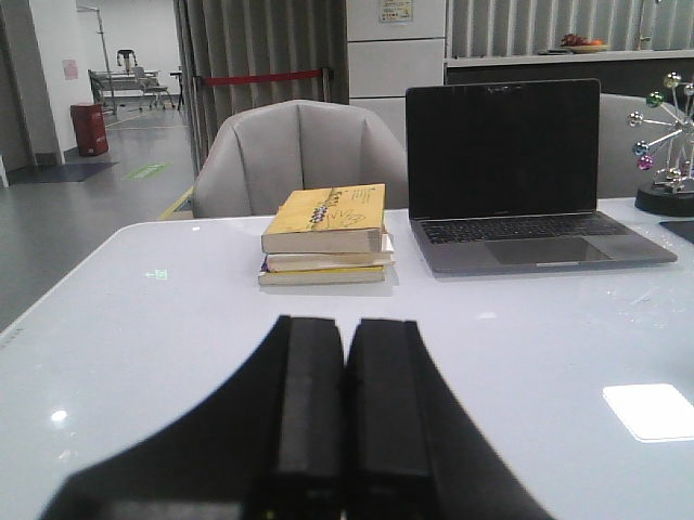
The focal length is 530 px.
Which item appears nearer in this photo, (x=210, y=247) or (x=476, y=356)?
(x=476, y=356)

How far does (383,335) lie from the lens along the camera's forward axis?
107 mm

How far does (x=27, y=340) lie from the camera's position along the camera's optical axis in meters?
0.522

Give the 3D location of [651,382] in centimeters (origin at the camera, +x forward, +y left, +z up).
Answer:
(43.6, -24.6, -11.9)

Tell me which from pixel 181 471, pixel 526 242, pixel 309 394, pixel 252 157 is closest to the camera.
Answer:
pixel 181 471

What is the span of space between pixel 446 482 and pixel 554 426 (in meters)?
0.369

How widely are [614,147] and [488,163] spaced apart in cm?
42.7

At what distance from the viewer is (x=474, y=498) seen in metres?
0.065

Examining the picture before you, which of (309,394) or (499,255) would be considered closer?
(309,394)

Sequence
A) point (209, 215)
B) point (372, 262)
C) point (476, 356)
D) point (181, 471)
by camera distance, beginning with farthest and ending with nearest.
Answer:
1. point (209, 215)
2. point (372, 262)
3. point (476, 356)
4. point (181, 471)

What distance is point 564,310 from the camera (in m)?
0.558

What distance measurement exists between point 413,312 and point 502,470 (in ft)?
1.643

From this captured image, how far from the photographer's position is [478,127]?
821 mm

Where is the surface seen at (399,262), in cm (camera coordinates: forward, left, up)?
(70.3, -6.8, -3.5)

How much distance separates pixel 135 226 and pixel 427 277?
50.9cm

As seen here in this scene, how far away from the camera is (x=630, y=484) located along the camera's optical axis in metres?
0.338

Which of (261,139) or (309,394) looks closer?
(309,394)

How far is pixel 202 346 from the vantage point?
1.697 ft

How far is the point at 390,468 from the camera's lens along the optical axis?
0.069m

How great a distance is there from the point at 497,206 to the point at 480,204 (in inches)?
1.03

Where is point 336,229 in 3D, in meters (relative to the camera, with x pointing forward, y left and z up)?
(0.632, 0.013, 0.008)

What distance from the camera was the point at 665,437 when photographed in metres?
0.376

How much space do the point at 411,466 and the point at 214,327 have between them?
50.8 cm
